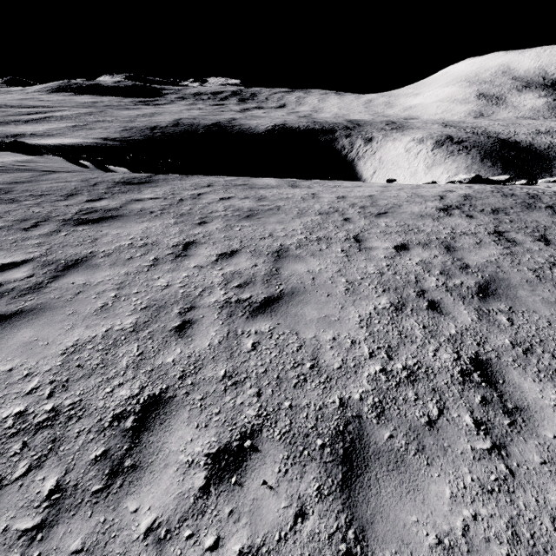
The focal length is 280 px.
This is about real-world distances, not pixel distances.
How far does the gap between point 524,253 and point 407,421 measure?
616 centimetres

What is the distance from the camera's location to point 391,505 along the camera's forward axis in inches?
93.4

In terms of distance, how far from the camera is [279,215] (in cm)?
823

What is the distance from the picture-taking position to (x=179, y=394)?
3180 mm

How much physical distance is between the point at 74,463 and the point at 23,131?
101604 millimetres

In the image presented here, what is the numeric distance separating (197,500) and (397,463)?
185 centimetres

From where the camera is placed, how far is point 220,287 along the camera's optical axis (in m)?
5.02

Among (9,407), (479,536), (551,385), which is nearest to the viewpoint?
(479,536)

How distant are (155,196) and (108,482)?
868 cm

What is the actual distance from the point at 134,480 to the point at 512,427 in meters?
3.82

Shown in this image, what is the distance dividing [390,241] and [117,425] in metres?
6.55

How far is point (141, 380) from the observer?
3.33 m

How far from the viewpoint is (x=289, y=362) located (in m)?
3.62

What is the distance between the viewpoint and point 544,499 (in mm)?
2447

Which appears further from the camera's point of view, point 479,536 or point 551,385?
point 551,385

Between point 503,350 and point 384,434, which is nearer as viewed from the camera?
point 384,434

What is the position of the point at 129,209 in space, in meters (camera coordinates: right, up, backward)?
(-4.40, 2.01, -8.20)

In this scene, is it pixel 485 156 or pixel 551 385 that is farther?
pixel 485 156

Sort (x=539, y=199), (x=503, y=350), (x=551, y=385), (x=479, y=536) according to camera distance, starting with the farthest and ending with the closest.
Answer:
(x=539, y=199), (x=503, y=350), (x=551, y=385), (x=479, y=536)

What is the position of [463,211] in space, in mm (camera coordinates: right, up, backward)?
(6125, 2195, -9180)

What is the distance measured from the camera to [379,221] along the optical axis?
26.8 ft

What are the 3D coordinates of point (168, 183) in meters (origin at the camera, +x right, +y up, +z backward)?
(-4.39, 3.77, -11.12)

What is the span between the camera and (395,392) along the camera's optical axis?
10.8 ft
